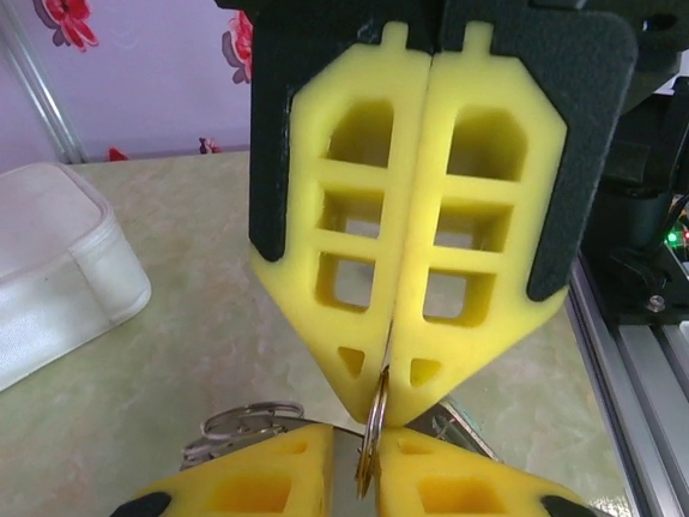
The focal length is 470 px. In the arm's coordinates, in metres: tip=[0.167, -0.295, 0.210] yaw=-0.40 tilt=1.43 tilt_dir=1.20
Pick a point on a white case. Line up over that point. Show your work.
White case: pixel (54, 276)
Going straight down, the gripper lands at: (351, 416)
Error right in the picture ≈ -0.264 m
Error up in the picture ≈ 0.232 m
Picture right, in the arm's axes = (cos(yaw), sin(yaw)) = (cos(-0.40), sin(-0.40)) = (0.921, -0.389)
Picture up, in the arm's axes = (-sin(yaw), cos(yaw)) = (0.389, 0.921)
Move = error right × picture right + error up × picture up = -0.264 × (0.921, -0.389) + 0.232 × (0.389, 0.921) = (-0.153, 0.316) m
Goal = tip + move = (0.167, -0.295) + (-0.153, 0.316) = (0.014, 0.021) m
Distance to move = √((-0.153)² + 0.316²) = 0.351 m
Lined up already (within 0.02 m)? 0.351 ≥ 0.02, so no
